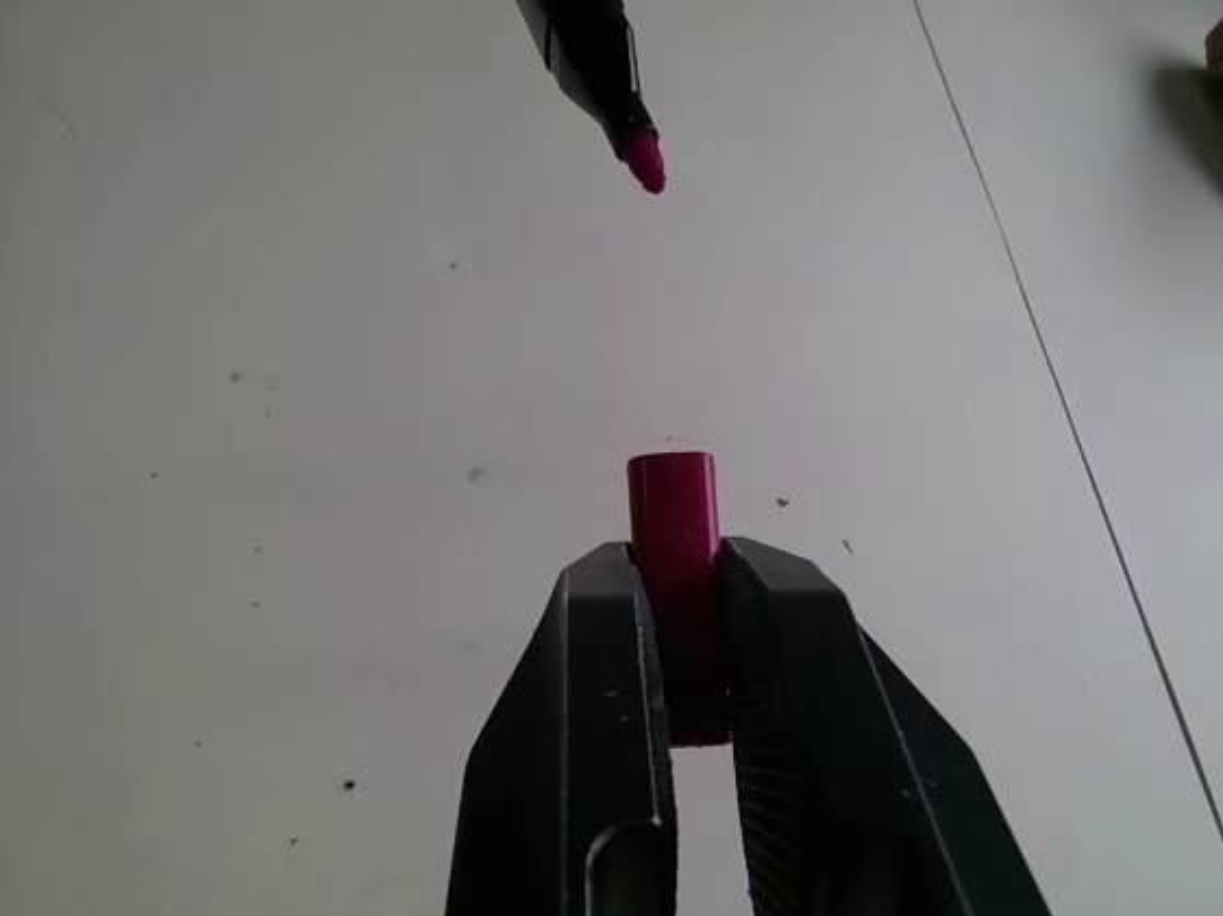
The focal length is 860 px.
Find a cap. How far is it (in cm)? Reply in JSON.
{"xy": [673, 508], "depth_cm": 9.7}
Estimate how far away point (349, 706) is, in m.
0.172
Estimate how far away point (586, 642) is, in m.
0.073
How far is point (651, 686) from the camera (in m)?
0.069
